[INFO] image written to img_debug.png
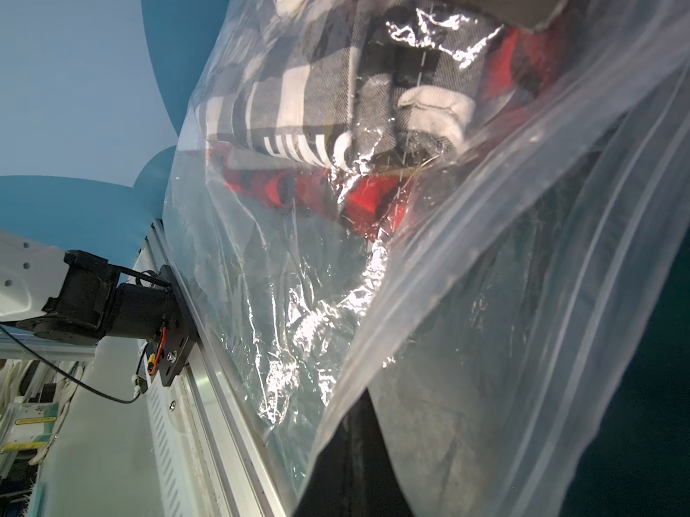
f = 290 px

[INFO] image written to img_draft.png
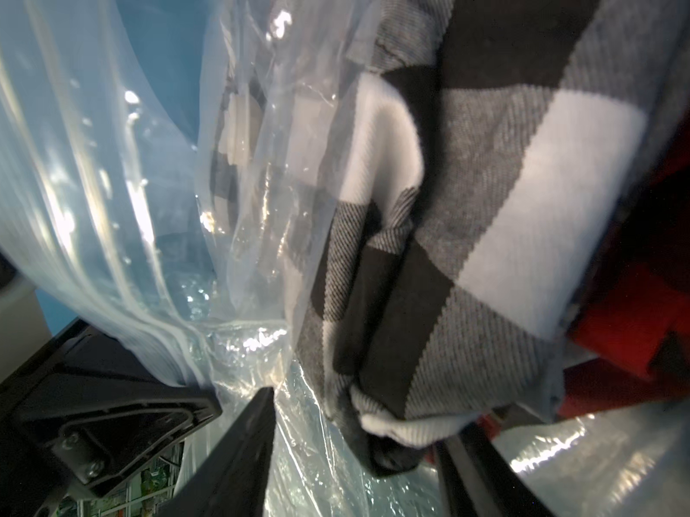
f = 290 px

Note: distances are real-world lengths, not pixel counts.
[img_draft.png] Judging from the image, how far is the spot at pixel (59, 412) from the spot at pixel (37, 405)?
approx. 9 millimeters

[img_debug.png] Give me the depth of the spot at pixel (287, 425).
approx. 218 millimeters

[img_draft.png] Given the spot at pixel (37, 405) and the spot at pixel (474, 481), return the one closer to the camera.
the spot at pixel (474, 481)

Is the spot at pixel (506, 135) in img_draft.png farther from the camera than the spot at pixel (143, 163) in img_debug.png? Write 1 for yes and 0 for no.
0

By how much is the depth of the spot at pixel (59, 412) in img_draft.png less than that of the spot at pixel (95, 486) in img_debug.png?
287 millimeters

